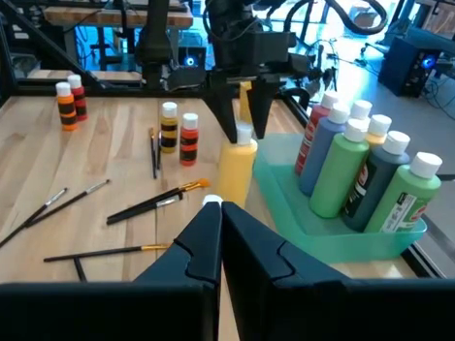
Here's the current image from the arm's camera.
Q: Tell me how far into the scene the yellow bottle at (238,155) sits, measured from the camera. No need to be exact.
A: roughly 410 millimetres
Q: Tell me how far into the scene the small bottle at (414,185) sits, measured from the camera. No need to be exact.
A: roughly 374 millimetres
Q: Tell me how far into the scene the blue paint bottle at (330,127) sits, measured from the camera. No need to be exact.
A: roughly 474 millimetres
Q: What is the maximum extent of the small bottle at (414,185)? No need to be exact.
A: roughly 112 millimetres
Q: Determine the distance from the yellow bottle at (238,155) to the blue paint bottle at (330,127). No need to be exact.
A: roughly 168 millimetres
